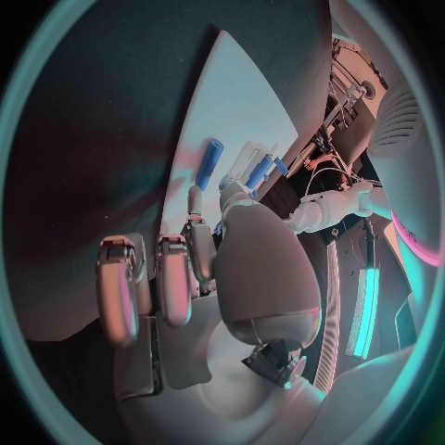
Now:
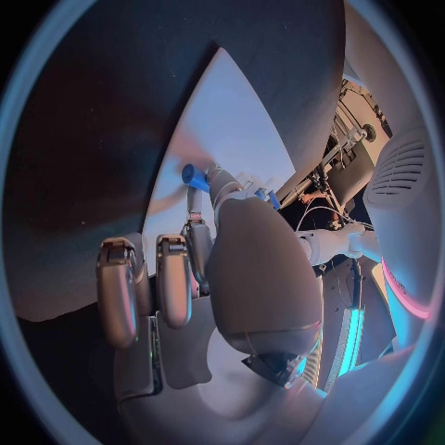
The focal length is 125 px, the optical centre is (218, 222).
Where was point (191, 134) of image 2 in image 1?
[201, 110]
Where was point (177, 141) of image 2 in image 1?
[189, 118]
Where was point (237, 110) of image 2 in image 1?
[239, 81]
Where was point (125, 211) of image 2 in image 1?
[144, 198]
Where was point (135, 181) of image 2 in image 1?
[152, 164]
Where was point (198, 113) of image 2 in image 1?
[206, 89]
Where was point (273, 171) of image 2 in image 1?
[277, 136]
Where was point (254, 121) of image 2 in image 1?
[255, 90]
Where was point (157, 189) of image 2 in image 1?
[173, 168]
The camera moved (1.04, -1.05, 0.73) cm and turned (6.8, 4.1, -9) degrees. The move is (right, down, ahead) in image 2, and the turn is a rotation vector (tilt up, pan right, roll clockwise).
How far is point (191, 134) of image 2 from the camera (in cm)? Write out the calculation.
Same point in image 1: (201, 110)
Lens distortion: too large to triangulate
Estimated depth ≈ 8.1 cm
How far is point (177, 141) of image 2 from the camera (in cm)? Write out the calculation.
Same point in image 1: (189, 118)
Lens distortion: too large to triangulate
Estimated depth ≈ 7.8 cm
